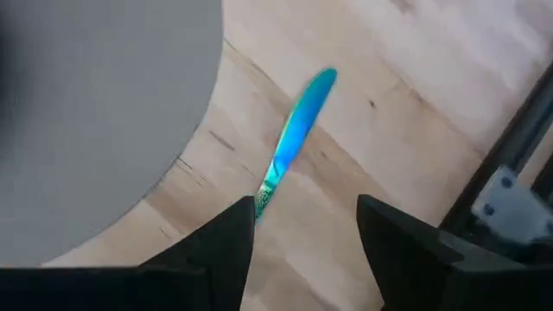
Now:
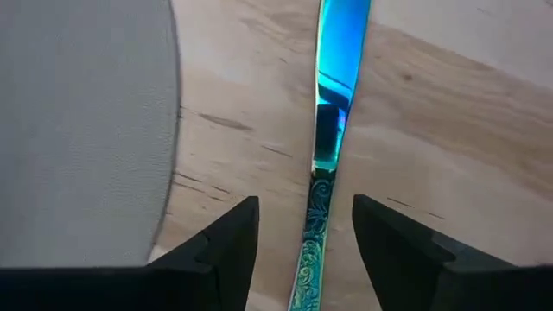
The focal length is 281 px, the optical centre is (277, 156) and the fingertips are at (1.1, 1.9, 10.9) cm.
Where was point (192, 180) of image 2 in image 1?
[187, 166]
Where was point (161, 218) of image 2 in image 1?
[156, 183]
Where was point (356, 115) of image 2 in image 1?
[292, 165]
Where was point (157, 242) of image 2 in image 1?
[146, 197]
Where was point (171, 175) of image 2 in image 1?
[175, 159]
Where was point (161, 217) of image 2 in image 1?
[156, 182]
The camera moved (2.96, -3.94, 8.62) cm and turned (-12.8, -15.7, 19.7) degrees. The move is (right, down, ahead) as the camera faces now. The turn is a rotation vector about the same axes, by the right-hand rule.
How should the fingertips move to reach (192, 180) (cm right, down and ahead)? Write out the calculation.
Same point in image 1: (187, 166)
Lens distortion: small
With the camera's turn undone = (187, 166) rotated by (12.8, 15.7, -19.7) degrees = (263, 120)
Shift in x = 263 - 192 = 71 px
Pixels from centre = 263 - 277 = -14 px
Depth = (focal length * move right - pixels from centre * move ahead) / shift = (281 * 2.96 - (-14) * 8.62) / 71 = (831.76 - (-120.68)) / 71 = 952.44 / 71 = 13.4 cm
Right of the camera = (x - centre x) * depth / focal length = (192 - 277) * 13.4 / 281 = -4.1 cm
Down from the camera = (y - centre y) * depth / focal length = (180 - 156) * 13.4 / 281 = 1.1 cm
Offset = (right, down, depth) - fingertips = (-4.1, 1.1, 13.4) - (1.1, 1.9, 10.9) = (-5.2, -0.8, 2.5) cm
Would closing now pinch that exact spot? no
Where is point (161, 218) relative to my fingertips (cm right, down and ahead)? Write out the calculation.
Same point in image 1: (156, 183)
Lens distortion: small
With the camera's turn undone = (156, 183) rotated by (12.8, 15.7, -19.7) degrees = (243, 145)
Shift in x = 243 - 161 = 82 px
Pixels from centre = 243 - 277 = -34 px
Depth = (focal length * move right - pixels from centre * move ahead) / shift = (281 * 2.96 - (-34) * 8.62) / 82 = (831.76 - (-293.08)) / 82 = 1124.84 / 82 = 13.7 cm
Right of the camera = (x - centre x) * depth / focal length = (161 - 277) * 13.7 / 281 = -5.7 cm
Down from the camera = (y - centre y) * depth / focal length = (218 - 156) * 13.7 / 281 = 3.0 cm
Offset = (right, down, depth) - fingertips = (-5.7, 3.0, 13.7) - (1.1, 1.9, 10.9) = (-6.8, 1.1, 2.8) cm
Would closing now pinch that exact spot? no
